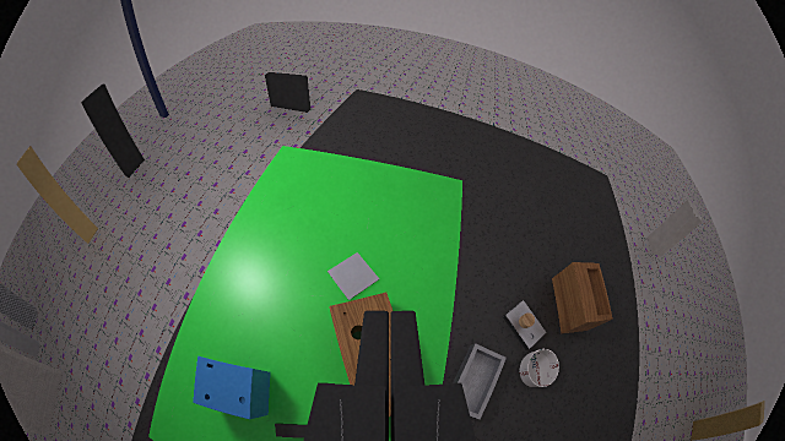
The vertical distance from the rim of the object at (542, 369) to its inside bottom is 20mm.
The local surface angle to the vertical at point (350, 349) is 90°.
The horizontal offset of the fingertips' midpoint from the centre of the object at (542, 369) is 241mm.
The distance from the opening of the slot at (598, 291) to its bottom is 15mm.
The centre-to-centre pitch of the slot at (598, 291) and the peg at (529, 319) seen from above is 128mm.
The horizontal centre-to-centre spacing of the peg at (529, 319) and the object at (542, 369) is 79mm.
